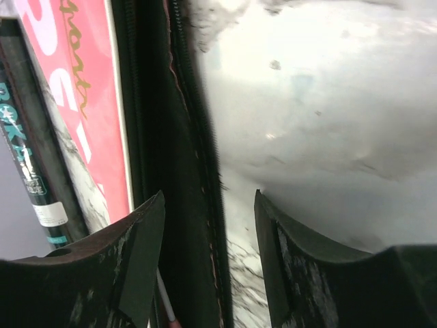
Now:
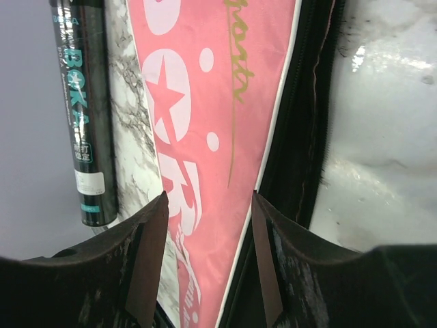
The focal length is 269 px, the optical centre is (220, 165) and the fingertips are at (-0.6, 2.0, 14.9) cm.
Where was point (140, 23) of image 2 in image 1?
[36, 45]
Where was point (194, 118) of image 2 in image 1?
[88, 138]
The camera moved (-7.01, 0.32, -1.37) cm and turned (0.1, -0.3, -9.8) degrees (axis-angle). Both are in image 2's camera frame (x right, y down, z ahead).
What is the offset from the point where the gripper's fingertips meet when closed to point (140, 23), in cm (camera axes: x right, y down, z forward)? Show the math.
Same point in image 1: (36, 45)
Lens distortion: small
With the camera's turn undone = (36, 45) rotated by (-0.1, 0.3, 9.8) degrees = (61, 17)
Disparity in x = 61 - 140 = -79 px
Pixels from centre = 61 - 220 = -159 px
Depth = (focal length * move right - pixels from centre * move ahead) / disparity = (269 * (-7.01) - (-159) * (-1.37)) / (-79) = (-1885.69 - 217.83) / (-79) = -2103.52 / (-79) = 26.6 cm
Right of the camera = (x - centre x) * depth / focal length = (140 - 220) * 26.6 / 269 = -7.9 cm
Down from the camera = (y - centre y) * depth / focal length = (23 - 165) * 26.6 / 269 = -14.0 cm
From the fingertips = (right, down, depth) - fingertips = (-7.9, -14.0, 26.6) - (-0.6, 2.0, 14.9) = (-7.3, -16.0, 11.7) cm
If I closed now, would that point be between the fingertips? no
